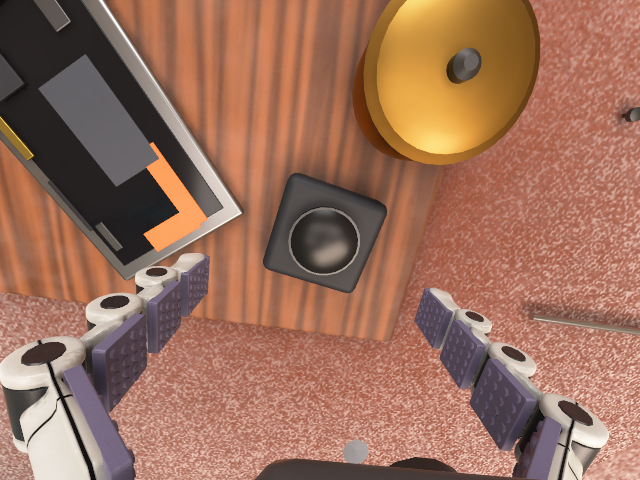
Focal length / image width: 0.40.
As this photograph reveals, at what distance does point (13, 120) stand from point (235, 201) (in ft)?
0.592

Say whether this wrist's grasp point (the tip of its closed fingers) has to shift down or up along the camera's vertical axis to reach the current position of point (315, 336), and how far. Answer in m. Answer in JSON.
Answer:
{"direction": "down", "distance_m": 0.085}

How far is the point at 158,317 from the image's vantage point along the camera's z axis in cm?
9.6

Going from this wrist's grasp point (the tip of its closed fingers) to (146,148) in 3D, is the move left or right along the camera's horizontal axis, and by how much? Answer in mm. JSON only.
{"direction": "left", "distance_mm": 142}

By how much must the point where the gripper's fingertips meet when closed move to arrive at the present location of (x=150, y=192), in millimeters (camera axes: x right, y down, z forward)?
(-146, -69, 86)

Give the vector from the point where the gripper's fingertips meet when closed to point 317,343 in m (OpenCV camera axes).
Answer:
(-0.002, 0.095, 0.169)

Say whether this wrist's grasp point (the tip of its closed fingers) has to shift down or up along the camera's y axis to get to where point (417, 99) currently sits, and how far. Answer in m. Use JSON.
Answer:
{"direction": "up", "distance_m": 0.112}

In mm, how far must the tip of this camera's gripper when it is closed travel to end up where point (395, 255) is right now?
144

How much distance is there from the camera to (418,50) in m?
0.154

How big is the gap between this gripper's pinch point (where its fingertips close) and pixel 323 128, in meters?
0.149

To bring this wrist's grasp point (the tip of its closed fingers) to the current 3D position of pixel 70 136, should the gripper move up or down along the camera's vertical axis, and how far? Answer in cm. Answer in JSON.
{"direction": "up", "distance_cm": 11.1}

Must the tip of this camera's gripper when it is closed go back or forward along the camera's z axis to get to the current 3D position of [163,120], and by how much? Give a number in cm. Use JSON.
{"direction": "forward", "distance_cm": 6.9}

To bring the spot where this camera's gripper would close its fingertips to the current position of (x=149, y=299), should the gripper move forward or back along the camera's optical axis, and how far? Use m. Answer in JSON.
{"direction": "back", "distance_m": 0.052}

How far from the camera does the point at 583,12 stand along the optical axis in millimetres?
221

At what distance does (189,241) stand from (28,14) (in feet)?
0.636

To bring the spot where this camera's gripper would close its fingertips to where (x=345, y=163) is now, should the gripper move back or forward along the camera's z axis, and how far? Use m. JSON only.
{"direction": "forward", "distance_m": 0.093}

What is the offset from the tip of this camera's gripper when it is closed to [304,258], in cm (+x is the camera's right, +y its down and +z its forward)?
(-1.1, -1.2, 7.4)

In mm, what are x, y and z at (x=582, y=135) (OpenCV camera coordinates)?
(247, -98, 252)

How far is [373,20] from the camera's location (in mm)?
207

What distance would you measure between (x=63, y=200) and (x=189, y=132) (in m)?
0.127
